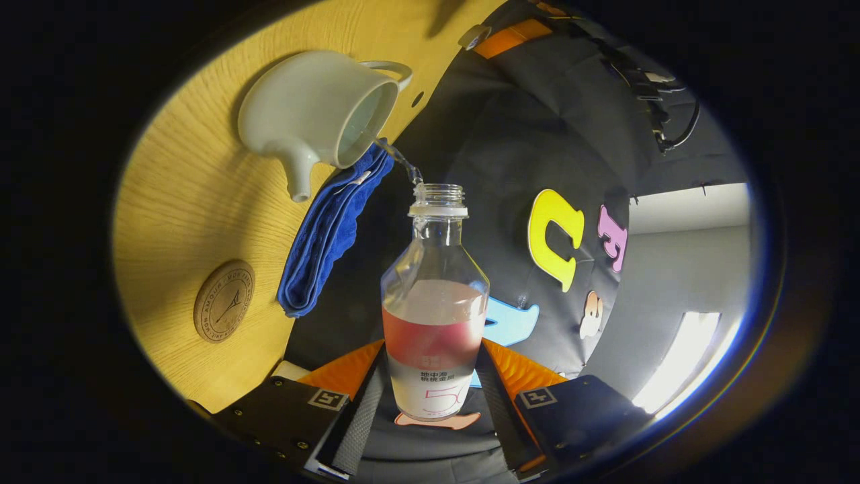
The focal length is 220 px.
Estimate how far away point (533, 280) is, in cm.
60.2
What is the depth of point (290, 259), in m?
0.20
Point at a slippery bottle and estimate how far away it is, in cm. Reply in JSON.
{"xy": [434, 281], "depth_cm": 9.8}
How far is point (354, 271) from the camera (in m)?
0.46
